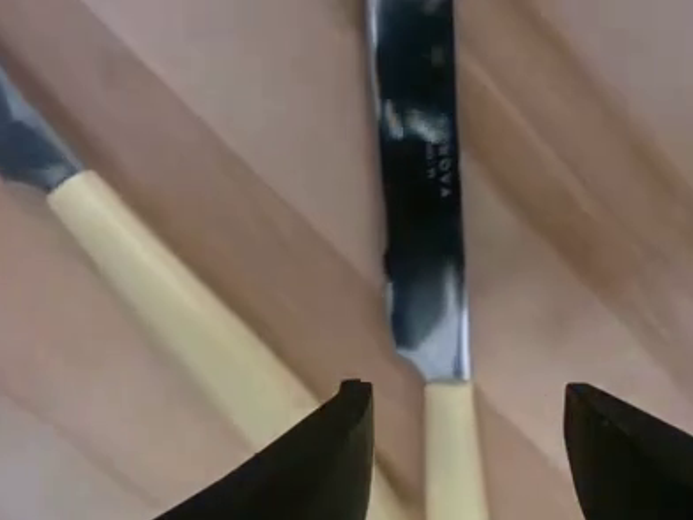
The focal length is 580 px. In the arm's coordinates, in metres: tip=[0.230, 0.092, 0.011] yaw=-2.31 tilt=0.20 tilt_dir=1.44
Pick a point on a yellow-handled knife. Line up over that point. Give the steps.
Yellow-handled knife: at (435, 370)
Going straight down, the gripper lands at: (490, 360)
Offset right in the image ~ -0.011 m
Offset up in the image ~ -0.002 m
Image right, in the arm's axes = (cos(yaw), sin(yaw)) = (cos(-2.31), sin(-2.31)) = (-0.674, -0.739)
Image up, in the arm's axes = (-sin(yaw), cos(yaw)) = (0.739, -0.674)
Move = offset right * image right + offset up * image up = -0.011 * (-0.674, -0.739) + (-0.002) * (0.739, -0.674) = (0.006, 0.009) m
New position = tip + move = (0.230, 0.092) + (0.006, 0.009) = (0.236, 0.101) m
Length of the move = sqrt(0.006**2 + 0.009**2) = 0.011 m
Lined up before moving (within 0.02 m)? 0.011 < 0.02, so yes
